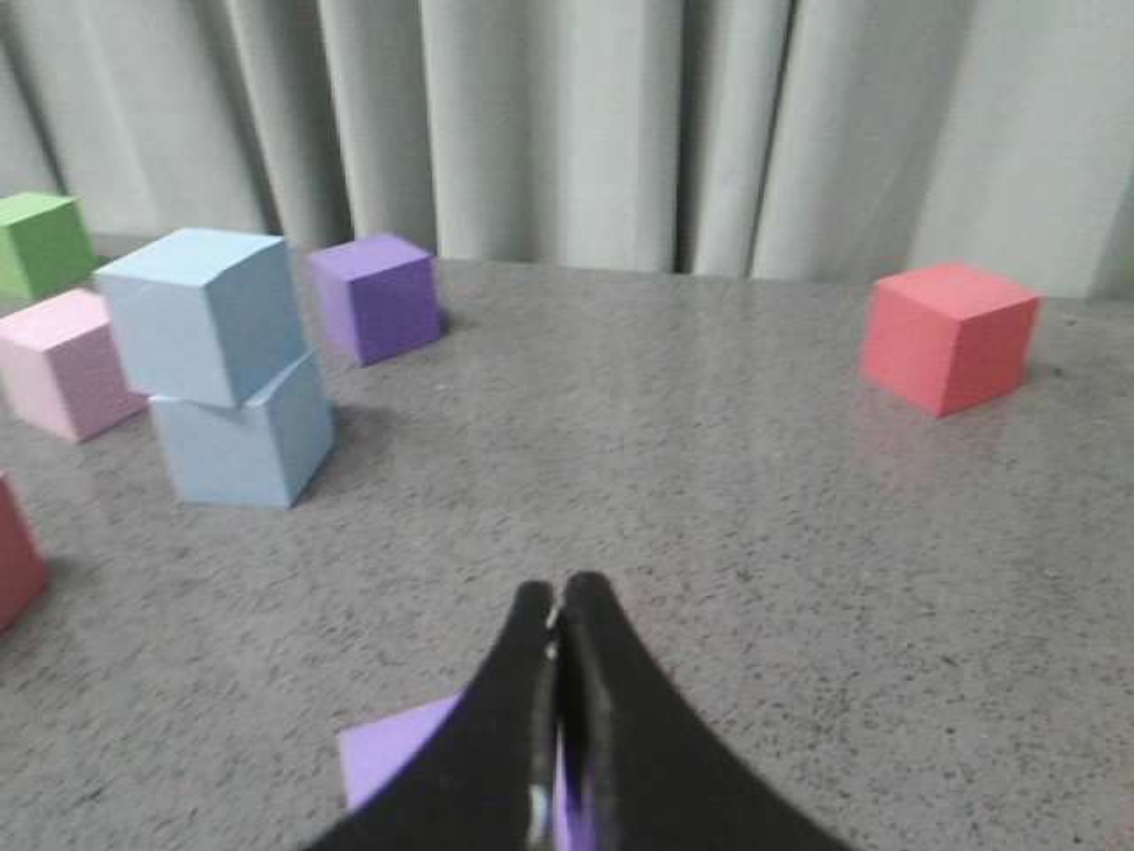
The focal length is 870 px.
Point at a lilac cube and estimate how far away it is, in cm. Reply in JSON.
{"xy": [376, 291], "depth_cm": 54.7}
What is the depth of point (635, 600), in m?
0.373
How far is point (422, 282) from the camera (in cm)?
56.6
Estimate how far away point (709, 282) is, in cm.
65.2
